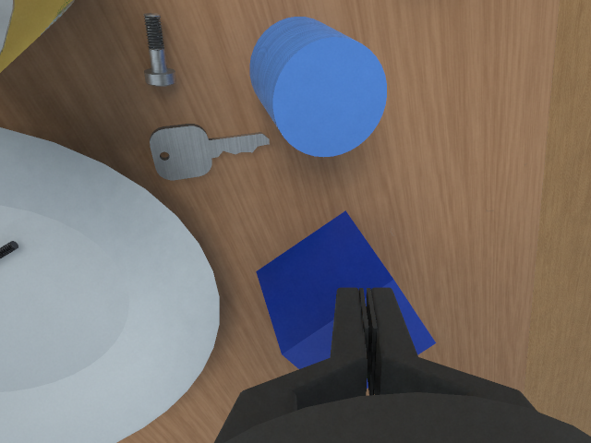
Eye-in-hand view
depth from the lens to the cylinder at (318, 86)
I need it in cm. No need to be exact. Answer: 15 centimeters
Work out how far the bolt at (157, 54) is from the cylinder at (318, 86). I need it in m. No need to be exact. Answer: 0.06 meters
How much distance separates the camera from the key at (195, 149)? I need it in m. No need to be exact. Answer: 0.20 meters
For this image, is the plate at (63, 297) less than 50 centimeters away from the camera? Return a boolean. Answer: true
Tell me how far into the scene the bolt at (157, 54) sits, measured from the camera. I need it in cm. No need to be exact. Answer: 17 centimeters
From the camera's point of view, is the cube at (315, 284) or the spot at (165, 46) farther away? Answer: the cube at (315, 284)
